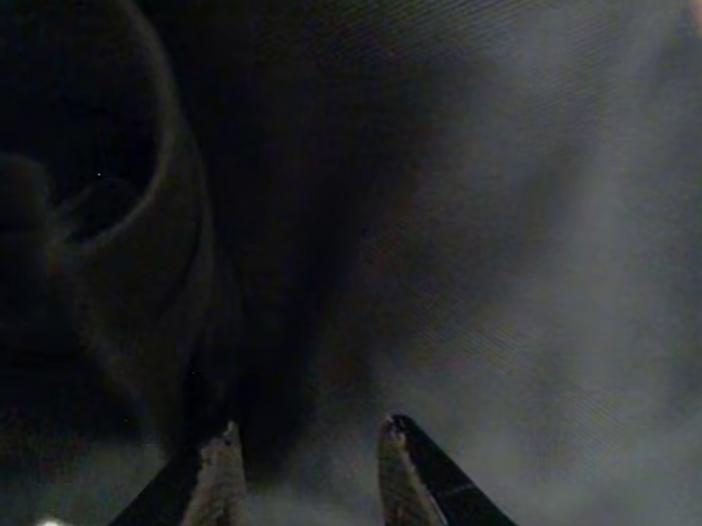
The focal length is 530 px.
Q: The spot at x=665, y=525 vs the spot at x=274, y=289, which is nearer the lens?
A: the spot at x=274, y=289
Q: Checking: how far is the spot at x=692, y=167 from the spot at x=132, y=457 (cm)? Round it.
A: 15 cm
Q: What is the distance between the spot at x=665, y=525 and the spot at x=274, y=289, measured point to point (cm)? Round it.
A: 12 cm
Q: How far off is the spot at x=256, y=376 from the spot at x=420, y=510 (cm)? Round it.
A: 4 cm
Q: The spot at x=420, y=510 closer than 13 cm to the lens? (yes/no)
A: yes
Q: What depth would a depth sensor at the camera report for the spot at x=323, y=362 (cm)? Round it.
A: 10 cm
Q: Checking: how far is the spot at x=256, y=376 from my camera right now (cm)? Round it.
A: 10 cm
